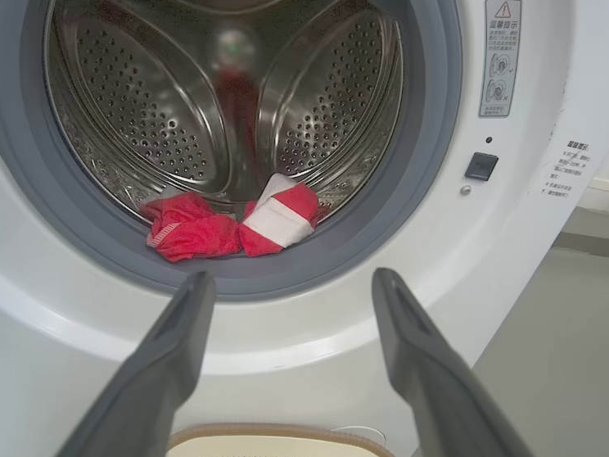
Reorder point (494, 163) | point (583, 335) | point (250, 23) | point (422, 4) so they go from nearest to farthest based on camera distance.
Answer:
point (422, 4), point (494, 163), point (250, 23), point (583, 335)

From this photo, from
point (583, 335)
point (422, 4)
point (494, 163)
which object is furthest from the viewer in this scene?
point (583, 335)

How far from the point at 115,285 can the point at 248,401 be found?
0.192 m

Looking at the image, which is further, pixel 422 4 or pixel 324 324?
pixel 324 324

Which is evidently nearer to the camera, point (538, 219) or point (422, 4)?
point (422, 4)

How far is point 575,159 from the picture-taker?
326mm

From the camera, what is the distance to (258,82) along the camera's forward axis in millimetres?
617

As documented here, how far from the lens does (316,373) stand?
1.356ft

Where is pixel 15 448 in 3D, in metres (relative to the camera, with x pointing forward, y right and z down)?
(0.415, -0.326, 0.248)

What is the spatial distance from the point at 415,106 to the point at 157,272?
10.16 inches

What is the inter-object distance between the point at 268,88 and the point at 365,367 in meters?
0.431

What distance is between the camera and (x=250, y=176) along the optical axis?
68.7 cm

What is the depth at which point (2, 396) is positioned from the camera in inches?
14.53

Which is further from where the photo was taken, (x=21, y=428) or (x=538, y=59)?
(x=21, y=428)

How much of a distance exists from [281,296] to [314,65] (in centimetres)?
38.2

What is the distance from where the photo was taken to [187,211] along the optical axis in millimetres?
401

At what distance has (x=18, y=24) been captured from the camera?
0.239 m

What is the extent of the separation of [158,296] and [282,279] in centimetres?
11.5

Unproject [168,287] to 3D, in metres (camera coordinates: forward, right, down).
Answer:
(0.354, -0.123, 0.054)

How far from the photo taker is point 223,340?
0.395 m

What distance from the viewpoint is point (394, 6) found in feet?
0.951

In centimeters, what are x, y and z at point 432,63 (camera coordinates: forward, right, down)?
(28.8, 9.1, -11.7)

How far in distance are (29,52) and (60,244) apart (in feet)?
0.474
